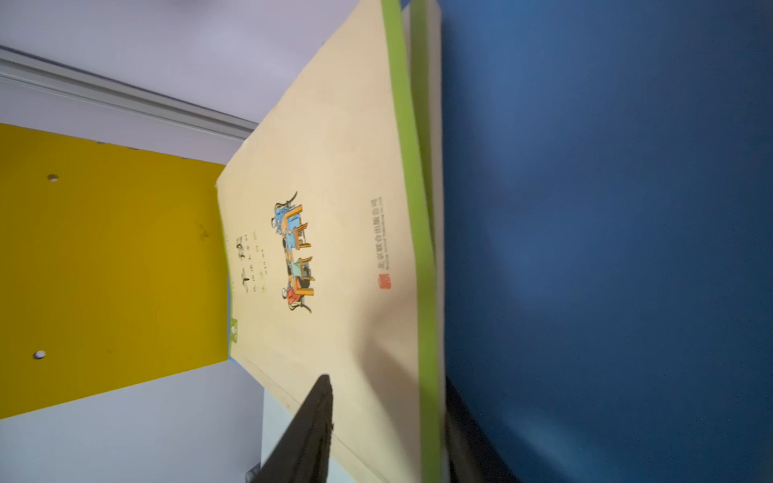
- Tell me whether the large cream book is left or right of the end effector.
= left
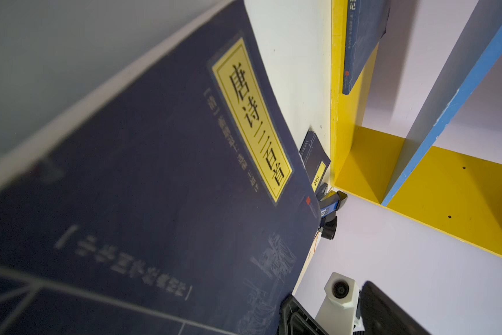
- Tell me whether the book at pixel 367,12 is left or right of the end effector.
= right
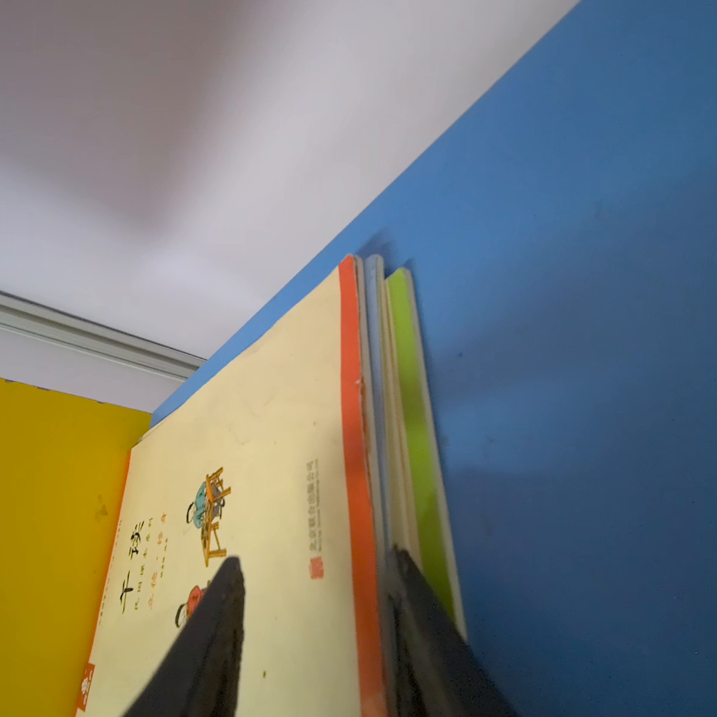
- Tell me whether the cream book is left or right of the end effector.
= left
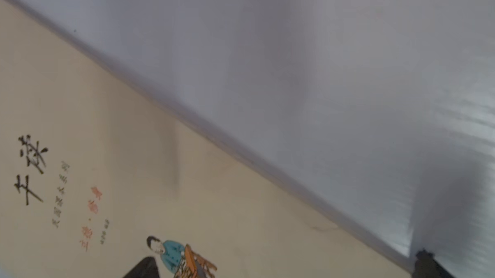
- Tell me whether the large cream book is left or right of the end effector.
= left
